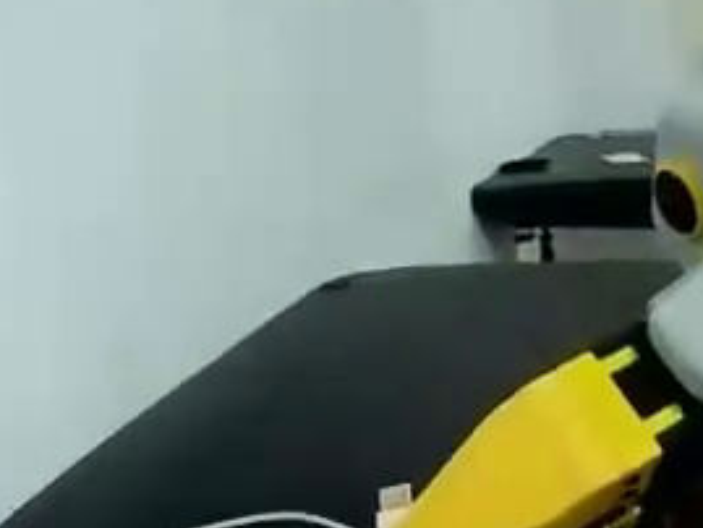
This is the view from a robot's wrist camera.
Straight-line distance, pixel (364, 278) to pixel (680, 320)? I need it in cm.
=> Approx. 53.7 cm.
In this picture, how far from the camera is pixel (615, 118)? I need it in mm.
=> Approx. 1785 mm.
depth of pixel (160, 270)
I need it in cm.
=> Approx. 43.8 cm.
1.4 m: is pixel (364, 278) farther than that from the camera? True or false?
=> False.
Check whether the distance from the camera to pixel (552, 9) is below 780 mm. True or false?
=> False.
